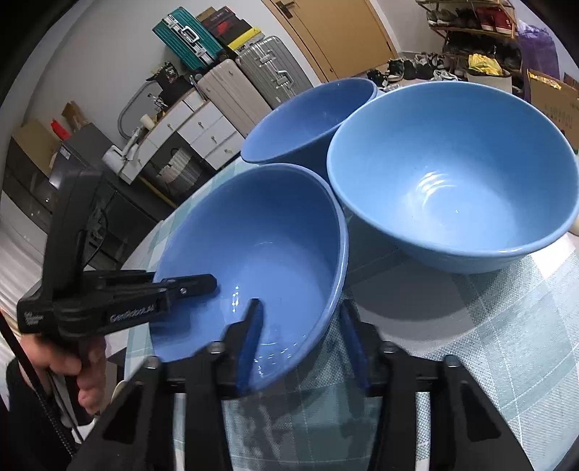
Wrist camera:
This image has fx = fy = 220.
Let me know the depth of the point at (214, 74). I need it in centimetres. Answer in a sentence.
The estimated depth of the point at (214, 74) from the camera is 106.1 cm.

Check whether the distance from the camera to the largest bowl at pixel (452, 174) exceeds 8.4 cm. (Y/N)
Y

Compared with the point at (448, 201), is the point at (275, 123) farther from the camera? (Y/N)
Y

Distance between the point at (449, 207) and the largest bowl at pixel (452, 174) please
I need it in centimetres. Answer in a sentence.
The actual distance between the point at (449, 207) and the largest bowl at pixel (452, 174) is close to 3.5 cm.

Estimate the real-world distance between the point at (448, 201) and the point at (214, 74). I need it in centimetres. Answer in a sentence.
A straight line from the point at (448, 201) to the point at (214, 74) would be 162.2 cm long.

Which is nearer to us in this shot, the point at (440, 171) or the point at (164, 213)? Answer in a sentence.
Looking at the point at (440, 171) and the point at (164, 213), the camera sits closer to the point at (440, 171).

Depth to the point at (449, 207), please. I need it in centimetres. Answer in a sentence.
The image puts the point at (449, 207) at a depth of 15.6 cm.

